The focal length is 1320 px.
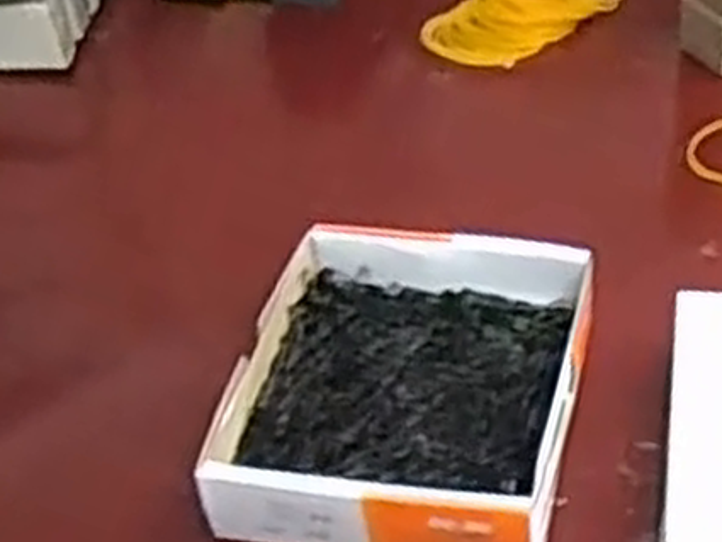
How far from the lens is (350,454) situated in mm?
395

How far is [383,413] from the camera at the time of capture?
414mm

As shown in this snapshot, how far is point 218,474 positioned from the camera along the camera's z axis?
374mm

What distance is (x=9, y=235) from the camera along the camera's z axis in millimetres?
673

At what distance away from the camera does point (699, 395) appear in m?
0.38

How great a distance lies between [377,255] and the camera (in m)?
0.45

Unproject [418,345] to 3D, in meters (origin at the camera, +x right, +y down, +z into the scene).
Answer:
(0.019, 0.024, 0.433)

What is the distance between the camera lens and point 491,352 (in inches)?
17.04

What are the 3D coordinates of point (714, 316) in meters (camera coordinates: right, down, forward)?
(0.109, 0.014, 0.400)

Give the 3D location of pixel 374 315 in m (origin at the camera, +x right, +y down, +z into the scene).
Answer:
(0.005, 0.014, 0.441)

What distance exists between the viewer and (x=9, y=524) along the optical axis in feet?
2.38

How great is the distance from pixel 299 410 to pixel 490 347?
0.07 m

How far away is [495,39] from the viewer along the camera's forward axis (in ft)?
1.95

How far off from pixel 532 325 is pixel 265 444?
0.10m

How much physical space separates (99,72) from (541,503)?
0.36 m
